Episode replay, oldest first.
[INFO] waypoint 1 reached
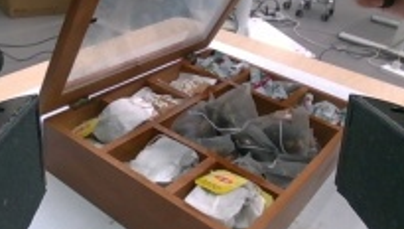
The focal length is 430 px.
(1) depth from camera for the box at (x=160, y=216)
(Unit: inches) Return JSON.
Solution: {"answer_in": 11.6}
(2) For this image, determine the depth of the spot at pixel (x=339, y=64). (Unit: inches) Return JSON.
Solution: {"answer_in": 96.6}
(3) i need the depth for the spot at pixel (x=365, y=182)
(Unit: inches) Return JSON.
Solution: {"answer_in": 4.0}
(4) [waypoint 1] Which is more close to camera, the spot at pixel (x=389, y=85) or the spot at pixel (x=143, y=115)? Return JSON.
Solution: {"answer": "spot at pixel (x=143, y=115)"}
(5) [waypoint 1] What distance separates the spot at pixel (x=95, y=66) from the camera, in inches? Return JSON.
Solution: {"answer_in": 14.1}
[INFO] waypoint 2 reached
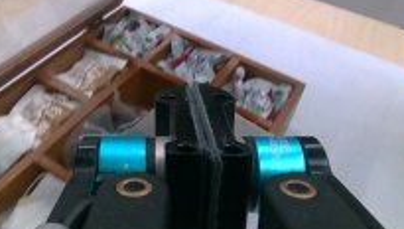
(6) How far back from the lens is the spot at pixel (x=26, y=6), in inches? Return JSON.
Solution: {"answer_in": 10.5}
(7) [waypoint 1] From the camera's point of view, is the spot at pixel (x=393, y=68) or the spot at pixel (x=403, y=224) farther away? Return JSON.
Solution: {"answer": "spot at pixel (x=393, y=68)"}
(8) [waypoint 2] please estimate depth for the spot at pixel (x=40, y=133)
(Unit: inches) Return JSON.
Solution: {"answer_in": 11.6}
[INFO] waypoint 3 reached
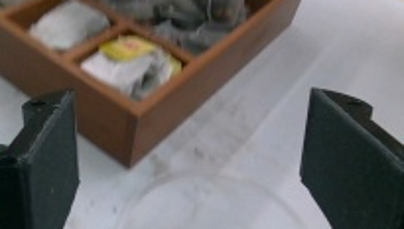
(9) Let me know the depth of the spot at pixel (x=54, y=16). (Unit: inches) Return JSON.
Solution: {"answer_in": 11.2}
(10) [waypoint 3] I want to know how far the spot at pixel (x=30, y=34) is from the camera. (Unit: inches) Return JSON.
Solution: {"answer_in": 10.8}
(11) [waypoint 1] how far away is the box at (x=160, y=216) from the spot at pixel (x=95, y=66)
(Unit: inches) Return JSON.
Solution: {"answer_in": 5.6}
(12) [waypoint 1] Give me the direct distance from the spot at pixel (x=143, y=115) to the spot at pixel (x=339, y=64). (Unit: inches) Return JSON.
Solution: {"answer_in": 88.7}
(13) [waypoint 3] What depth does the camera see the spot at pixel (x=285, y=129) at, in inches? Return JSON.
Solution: {"answer_in": 13.1}
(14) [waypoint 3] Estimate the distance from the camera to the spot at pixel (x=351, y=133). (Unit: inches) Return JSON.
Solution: {"answer_in": 3.7}
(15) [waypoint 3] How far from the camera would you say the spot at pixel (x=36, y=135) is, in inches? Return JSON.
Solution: {"answer_in": 3.3}
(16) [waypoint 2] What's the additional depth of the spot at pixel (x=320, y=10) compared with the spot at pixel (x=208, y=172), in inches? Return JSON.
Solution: {"answer_in": 20.0}
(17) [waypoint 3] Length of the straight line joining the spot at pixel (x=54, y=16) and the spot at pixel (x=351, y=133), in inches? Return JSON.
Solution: {"answer_in": 9.6}
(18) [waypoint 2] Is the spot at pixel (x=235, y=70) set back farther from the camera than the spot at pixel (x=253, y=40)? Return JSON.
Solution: {"answer": false}
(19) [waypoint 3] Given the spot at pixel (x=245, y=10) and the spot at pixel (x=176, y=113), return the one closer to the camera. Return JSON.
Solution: {"answer": "spot at pixel (x=176, y=113)"}
